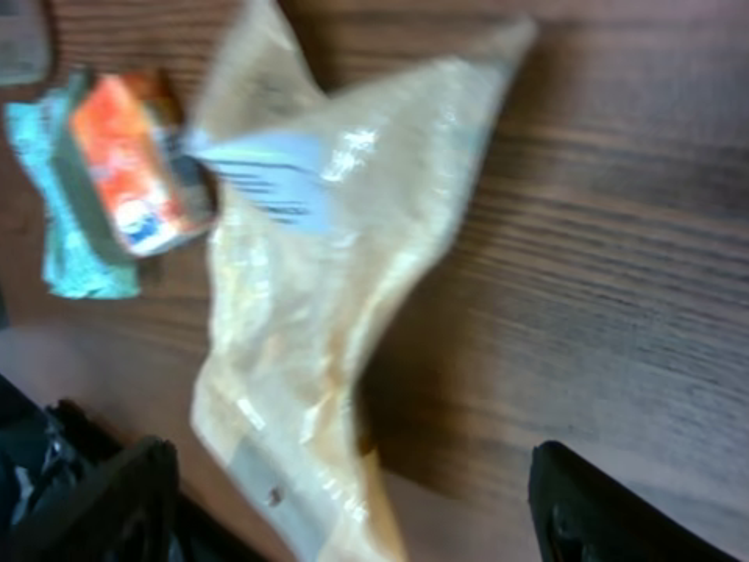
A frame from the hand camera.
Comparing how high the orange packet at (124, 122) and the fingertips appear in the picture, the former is higher.
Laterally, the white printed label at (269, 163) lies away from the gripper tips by 3.1cm left.
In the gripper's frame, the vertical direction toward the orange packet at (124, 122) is up.
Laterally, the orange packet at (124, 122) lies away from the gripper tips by 10.4cm left.
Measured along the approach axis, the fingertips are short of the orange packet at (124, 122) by 15.2cm.
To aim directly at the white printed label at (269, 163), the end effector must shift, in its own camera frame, up.
